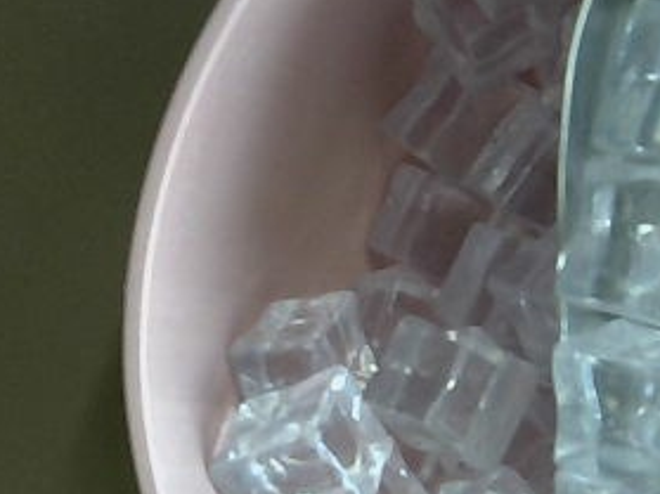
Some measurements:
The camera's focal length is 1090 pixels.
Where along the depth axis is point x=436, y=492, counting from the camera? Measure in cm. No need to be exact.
21

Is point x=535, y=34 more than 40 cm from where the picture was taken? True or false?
False.

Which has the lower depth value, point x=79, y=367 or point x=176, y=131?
point x=176, y=131

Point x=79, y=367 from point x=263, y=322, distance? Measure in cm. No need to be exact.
7

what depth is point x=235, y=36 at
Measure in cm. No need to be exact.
16

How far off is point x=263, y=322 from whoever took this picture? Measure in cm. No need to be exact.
22

